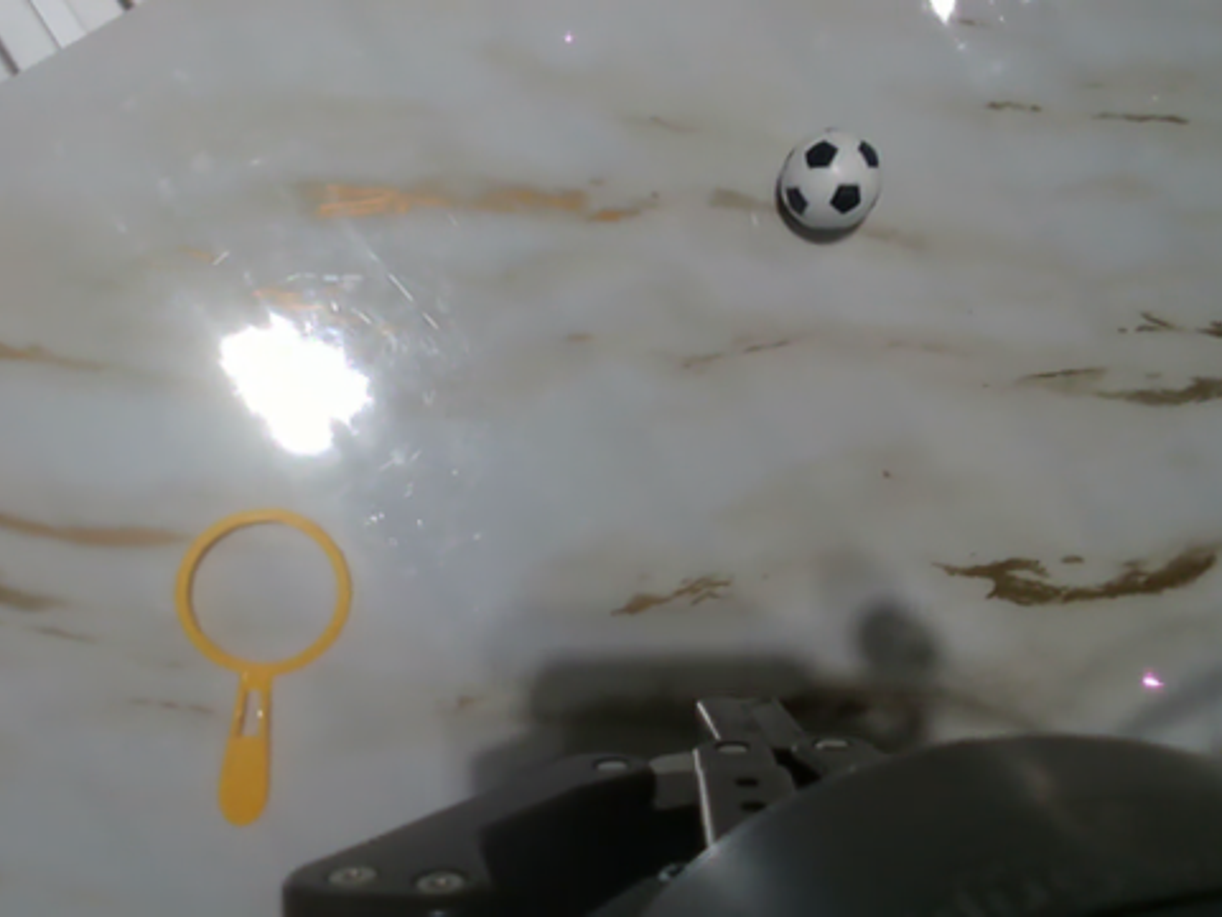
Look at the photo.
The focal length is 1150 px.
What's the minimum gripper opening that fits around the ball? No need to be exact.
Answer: approx. 3 cm
